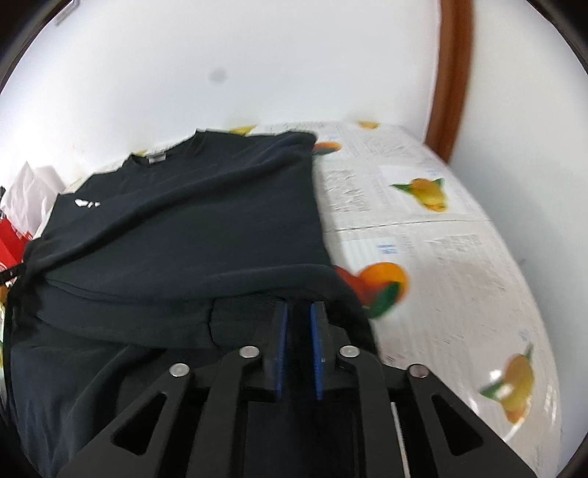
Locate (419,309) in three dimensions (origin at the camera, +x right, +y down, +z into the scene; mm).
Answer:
(98, 47, 162)

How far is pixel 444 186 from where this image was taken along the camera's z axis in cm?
27.0

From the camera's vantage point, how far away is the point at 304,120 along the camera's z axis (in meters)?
0.399

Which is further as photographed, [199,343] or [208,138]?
[208,138]

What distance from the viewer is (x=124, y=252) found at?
0.183 meters

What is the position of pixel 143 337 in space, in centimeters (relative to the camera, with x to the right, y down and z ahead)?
(-11.1, 6.2, 12.5)

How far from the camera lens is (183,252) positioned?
0.176 metres

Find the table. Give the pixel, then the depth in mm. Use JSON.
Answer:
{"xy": [441, 276], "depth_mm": 180}

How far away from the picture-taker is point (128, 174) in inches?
11.54

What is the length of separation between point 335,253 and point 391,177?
0.158 metres

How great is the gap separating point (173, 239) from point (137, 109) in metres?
0.374

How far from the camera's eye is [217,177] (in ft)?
0.749

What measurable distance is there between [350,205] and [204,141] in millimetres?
254

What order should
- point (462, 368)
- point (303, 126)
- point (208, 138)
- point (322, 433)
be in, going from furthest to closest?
point (303, 126) → point (208, 138) → point (462, 368) → point (322, 433)

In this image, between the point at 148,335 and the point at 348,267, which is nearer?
the point at 148,335

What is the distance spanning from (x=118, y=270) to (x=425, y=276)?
28.8 centimetres

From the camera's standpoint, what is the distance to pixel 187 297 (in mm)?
149

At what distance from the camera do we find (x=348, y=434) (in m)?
0.089

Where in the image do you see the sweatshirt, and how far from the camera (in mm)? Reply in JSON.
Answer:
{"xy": [202, 228], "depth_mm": 195}
